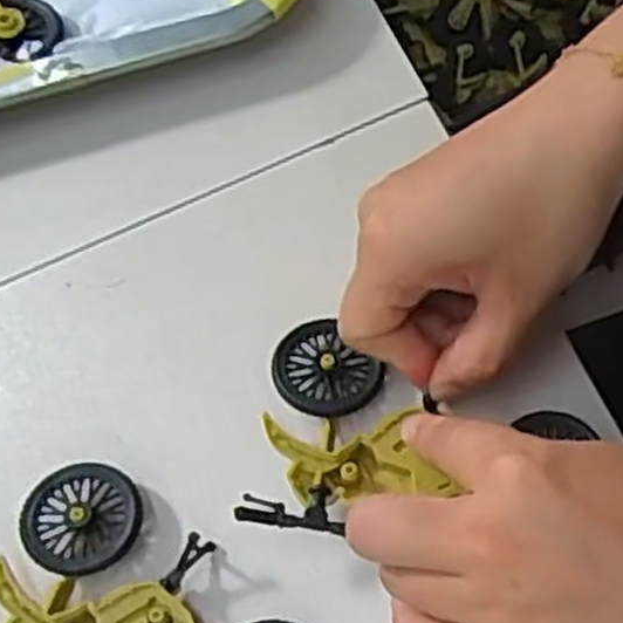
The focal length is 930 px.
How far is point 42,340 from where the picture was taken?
36.0 cm

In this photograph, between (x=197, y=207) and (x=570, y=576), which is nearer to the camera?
(x=570, y=576)

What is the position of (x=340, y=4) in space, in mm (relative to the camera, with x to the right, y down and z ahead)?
(14, -125, 408)

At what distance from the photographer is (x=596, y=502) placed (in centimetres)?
22.7

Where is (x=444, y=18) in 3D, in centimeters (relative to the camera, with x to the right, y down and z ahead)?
(12.9, -27.2, 90.7)

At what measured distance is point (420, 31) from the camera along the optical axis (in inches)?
35.59

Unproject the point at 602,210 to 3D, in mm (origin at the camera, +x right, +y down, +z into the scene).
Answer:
(89, -31, 279)

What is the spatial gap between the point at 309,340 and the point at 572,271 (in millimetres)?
98

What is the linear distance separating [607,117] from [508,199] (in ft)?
0.127

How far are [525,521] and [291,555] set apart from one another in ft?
0.346

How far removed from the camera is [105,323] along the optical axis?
360 mm

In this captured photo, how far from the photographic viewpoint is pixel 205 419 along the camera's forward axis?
0.339m

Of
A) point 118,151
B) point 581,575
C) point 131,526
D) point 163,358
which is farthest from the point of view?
point 118,151

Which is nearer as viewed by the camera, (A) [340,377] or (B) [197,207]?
(A) [340,377]

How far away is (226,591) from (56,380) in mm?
102

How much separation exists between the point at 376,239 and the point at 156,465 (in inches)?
4.56

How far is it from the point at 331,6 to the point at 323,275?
4.80 inches

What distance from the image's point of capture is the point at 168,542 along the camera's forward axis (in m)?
0.318

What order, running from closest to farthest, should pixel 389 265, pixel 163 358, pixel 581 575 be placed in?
pixel 581 575 < pixel 389 265 < pixel 163 358

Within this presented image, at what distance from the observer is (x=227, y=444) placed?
33.3cm

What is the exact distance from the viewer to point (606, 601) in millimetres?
225

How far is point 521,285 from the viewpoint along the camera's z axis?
0.280 meters

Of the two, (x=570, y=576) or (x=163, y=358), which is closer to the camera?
(x=570, y=576)
